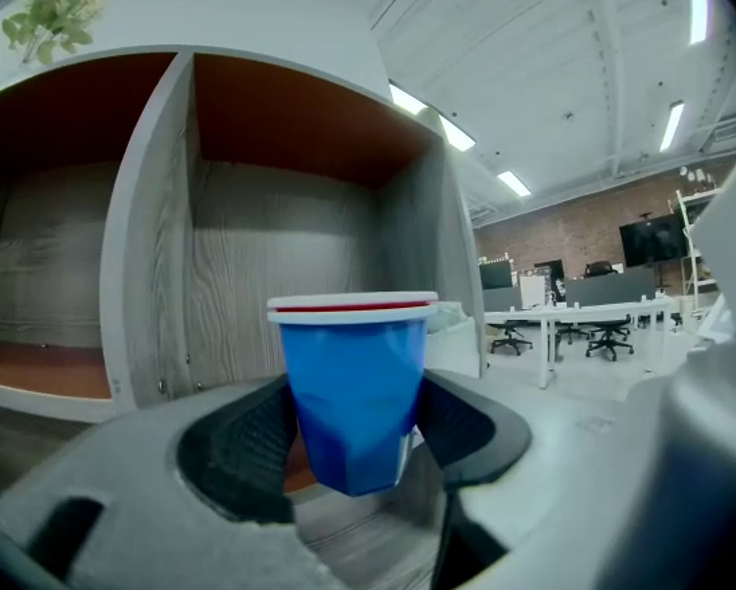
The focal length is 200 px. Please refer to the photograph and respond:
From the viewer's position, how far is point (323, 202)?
24.4 cm

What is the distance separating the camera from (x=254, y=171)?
0.194 meters

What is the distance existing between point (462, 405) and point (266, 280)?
0.668ft

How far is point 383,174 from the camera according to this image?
0.254 meters

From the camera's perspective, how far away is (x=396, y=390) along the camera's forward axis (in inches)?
3.25

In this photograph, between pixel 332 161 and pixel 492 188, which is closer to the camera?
pixel 332 161

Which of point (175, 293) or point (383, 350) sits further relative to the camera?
point (175, 293)

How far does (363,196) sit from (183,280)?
0.250m

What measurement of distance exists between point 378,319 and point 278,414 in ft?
0.226

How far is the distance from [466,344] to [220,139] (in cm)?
31.0

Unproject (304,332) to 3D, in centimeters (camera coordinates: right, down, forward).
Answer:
(-2.5, 1.5, 7.6)

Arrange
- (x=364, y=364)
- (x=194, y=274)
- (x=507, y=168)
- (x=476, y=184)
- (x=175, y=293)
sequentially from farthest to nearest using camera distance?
(x=476, y=184)
(x=507, y=168)
(x=194, y=274)
(x=175, y=293)
(x=364, y=364)

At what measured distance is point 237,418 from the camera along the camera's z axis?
58 millimetres

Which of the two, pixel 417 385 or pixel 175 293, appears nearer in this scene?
pixel 417 385

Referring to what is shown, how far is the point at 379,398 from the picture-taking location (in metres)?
0.080

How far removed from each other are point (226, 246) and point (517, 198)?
5.441 m

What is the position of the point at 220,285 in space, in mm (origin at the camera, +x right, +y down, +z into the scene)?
(-148, -7, 174)

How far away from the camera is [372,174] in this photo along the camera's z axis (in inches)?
9.98

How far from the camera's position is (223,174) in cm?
17.4

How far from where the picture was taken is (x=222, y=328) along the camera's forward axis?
173 millimetres

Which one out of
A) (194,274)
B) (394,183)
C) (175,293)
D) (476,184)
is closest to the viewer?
(175,293)

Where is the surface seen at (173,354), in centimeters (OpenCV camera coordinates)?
(-13.3, 4.4, 10.3)

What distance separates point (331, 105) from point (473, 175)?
12.328 ft
